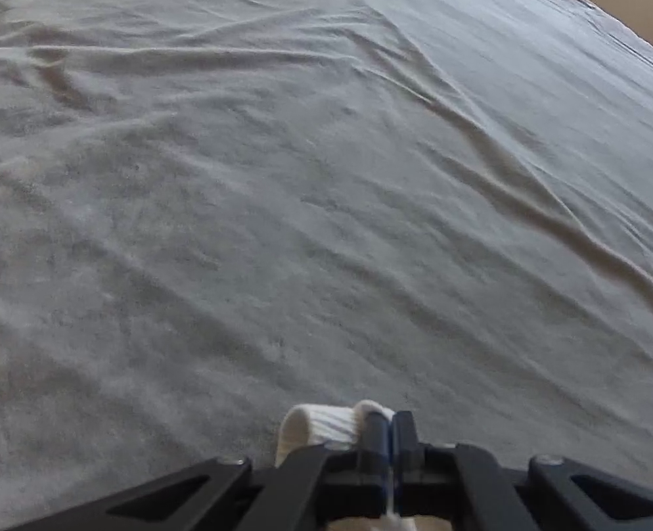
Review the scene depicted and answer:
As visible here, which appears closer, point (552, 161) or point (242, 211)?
point (242, 211)

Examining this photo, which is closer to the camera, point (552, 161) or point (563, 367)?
point (563, 367)

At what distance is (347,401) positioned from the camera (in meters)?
0.183

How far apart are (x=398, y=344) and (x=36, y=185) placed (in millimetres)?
192

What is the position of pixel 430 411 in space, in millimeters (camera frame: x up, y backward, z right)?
(-59, -189, 41)

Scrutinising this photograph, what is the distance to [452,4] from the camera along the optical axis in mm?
557

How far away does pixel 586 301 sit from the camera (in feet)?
0.836

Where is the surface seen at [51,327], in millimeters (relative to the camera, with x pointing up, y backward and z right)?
(-22, -169, -108)

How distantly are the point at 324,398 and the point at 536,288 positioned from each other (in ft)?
0.457

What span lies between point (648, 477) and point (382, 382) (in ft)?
0.475

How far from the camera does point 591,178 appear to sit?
1.156 ft

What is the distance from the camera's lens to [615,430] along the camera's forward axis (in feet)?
0.662

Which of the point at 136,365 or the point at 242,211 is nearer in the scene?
the point at 136,365

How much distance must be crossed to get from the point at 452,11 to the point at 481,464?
1.912ft

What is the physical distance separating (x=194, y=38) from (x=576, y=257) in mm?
310

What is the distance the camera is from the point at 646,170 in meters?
0.405

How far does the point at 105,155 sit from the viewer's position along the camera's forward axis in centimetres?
23.5

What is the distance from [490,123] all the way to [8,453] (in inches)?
14.36

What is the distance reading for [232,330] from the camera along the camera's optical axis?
190 mm

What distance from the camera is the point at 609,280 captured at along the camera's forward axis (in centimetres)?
27.3

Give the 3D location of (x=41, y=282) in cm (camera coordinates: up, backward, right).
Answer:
(-0.5, -18.1, -12.0)

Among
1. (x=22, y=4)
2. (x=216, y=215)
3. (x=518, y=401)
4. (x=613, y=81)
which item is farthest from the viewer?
(x=613, y=81)

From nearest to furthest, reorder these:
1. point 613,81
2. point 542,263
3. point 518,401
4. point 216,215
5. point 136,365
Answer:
point 136,365
point 518,401
point 216,215
point 542,263
point 613,81
